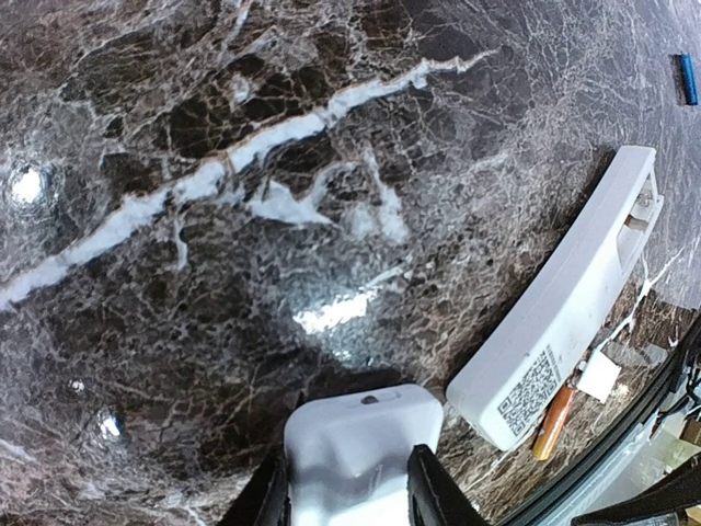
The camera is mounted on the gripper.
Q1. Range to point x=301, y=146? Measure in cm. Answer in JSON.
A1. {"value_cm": 8.5}

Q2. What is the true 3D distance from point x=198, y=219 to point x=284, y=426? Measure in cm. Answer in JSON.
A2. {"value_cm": 6.2}

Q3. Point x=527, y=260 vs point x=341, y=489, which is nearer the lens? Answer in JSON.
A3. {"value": "point x=341, y=489"}

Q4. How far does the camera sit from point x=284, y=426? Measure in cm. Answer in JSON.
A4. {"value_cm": 10.0}

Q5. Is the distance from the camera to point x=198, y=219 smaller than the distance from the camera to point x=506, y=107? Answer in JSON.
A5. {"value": true}

